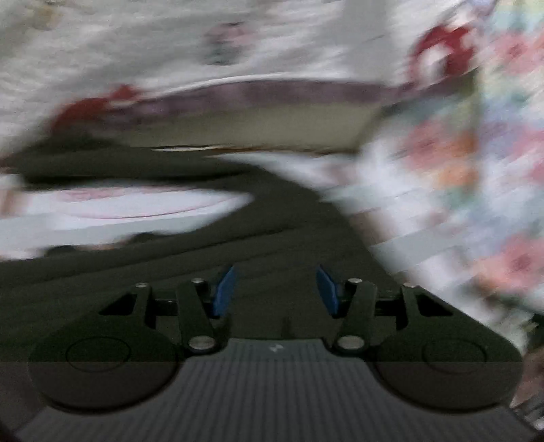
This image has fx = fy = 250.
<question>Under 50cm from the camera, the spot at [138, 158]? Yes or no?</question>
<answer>Yes</answer>
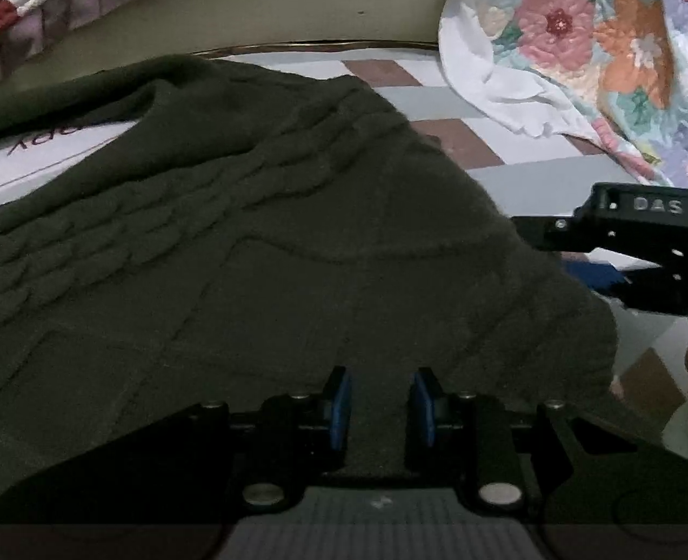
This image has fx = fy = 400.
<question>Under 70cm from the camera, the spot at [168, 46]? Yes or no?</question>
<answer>Yes</answer>
